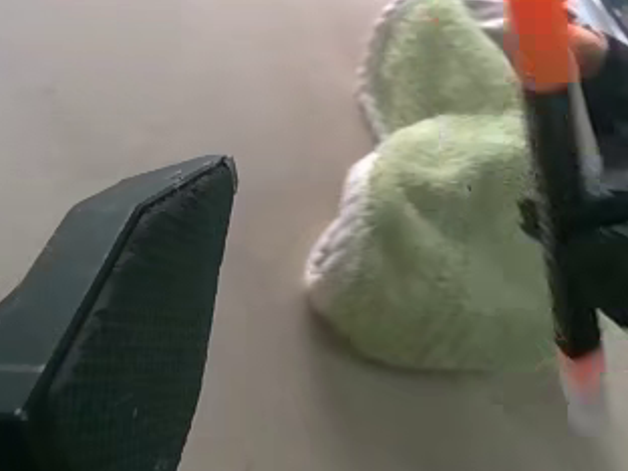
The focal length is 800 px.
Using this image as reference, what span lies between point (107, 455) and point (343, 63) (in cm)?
36.3

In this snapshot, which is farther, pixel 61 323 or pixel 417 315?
pixel 417 315

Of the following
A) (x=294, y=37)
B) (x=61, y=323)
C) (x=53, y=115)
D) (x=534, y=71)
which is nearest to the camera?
(x=61, y=323)

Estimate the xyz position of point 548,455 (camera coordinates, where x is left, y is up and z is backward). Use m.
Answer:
(-0.107, -0.101, -0.361)

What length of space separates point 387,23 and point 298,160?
175mm

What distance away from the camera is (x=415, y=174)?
1.125 feet

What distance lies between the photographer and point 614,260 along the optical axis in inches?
7.86

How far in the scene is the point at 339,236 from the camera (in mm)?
321

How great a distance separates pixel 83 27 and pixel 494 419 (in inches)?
8.96

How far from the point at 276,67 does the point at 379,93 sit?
7.7 centimetres

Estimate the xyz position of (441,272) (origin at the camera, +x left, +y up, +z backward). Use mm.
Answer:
(-51, -15, -316)

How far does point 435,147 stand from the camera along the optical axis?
367 millimetres

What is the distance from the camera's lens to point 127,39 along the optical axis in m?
0.307

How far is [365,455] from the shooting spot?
0.280 m

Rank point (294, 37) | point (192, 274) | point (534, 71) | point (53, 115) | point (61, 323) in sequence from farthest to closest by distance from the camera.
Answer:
point (294, 37) > point (53, 115) > point (534, 71) > point (192, 274) > point (61, 323)

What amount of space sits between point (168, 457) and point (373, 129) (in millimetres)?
327

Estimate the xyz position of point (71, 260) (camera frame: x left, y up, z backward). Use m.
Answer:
(0.021, -0.002, -0.074)

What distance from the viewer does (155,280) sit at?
0.080 m

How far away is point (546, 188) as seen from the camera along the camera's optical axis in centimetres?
20.4

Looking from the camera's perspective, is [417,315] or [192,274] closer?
[192,274]

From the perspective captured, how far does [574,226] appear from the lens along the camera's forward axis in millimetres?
205

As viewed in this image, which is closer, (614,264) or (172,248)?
(172,248)

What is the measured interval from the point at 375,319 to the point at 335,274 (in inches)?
0.89
